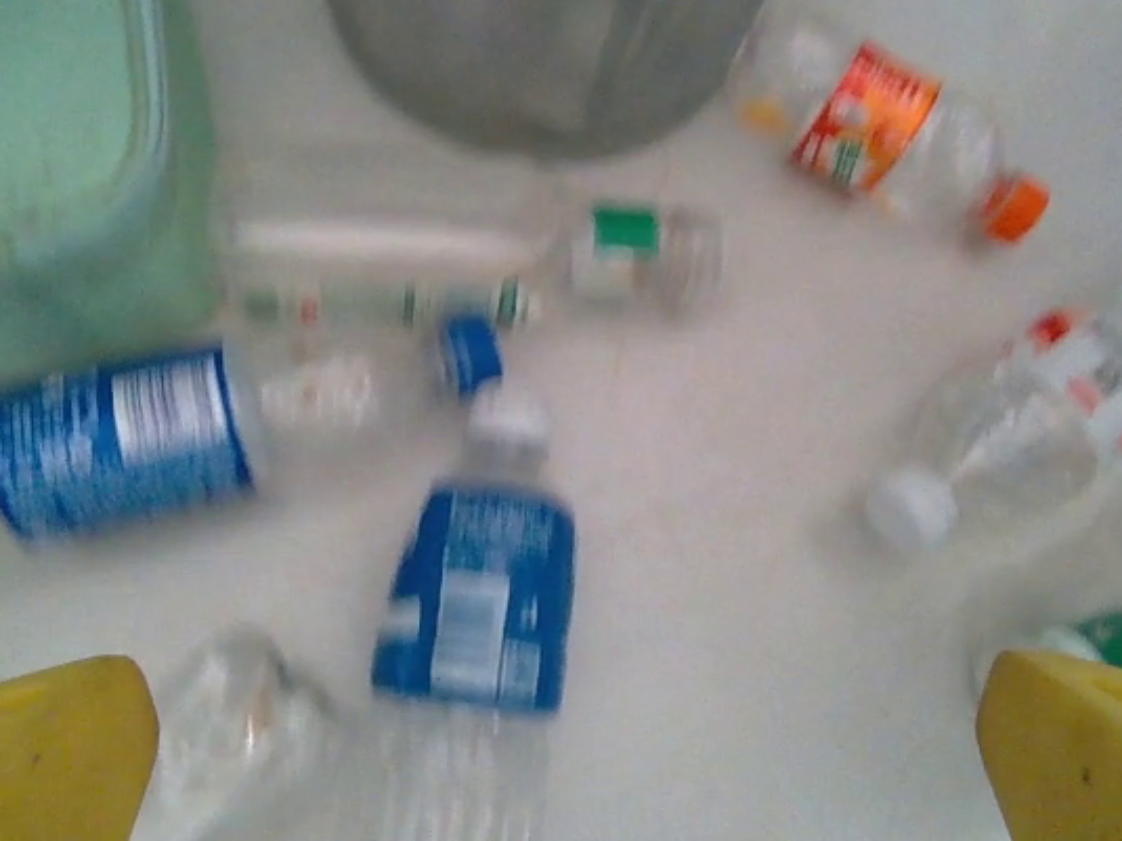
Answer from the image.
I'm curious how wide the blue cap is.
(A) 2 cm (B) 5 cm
(A)
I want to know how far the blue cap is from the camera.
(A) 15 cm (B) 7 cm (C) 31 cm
(C)
